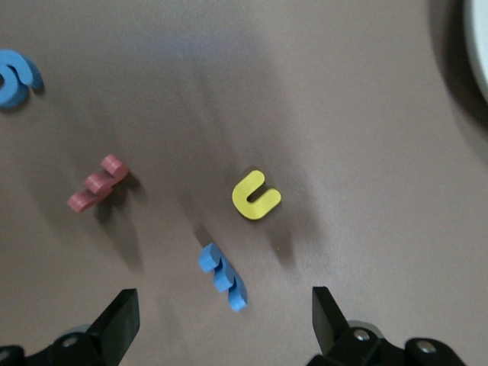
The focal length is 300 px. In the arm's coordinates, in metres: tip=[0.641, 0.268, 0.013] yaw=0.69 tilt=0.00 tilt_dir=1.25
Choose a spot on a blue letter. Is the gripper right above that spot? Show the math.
Blue letter: at (223, 278)
Going straight down, the gripper lands at: (226, 291)
Offset right in the picture ≈ -0.002 m
Offset up in the picture ≈ 0.009 m
Picture right, in the arm's axes = (cos(yaw), sin(yaw)) = (cos(0.69), sin(0.69)) = (0.771, 0.637)
Picture up, in the arm's axes = (-sin(yaw), cos(yaw)) = (-0.637, 0.771)
Move = offset right × picture right + offset up × picture up = -0.002 × (0.771, 0.637) + 0.009 × (-0.637, 0.771) = (-0.007, 0.006) m
New position = tip + move = (0.641, 0.268) + (-0.007, 0.006) = (0.634, 0.274) m
Length of the move = √((-0.007)² + 0.006²) = 0.009 m
Lined up (within 0.02 m)? 0.009 < 0.02, so yes
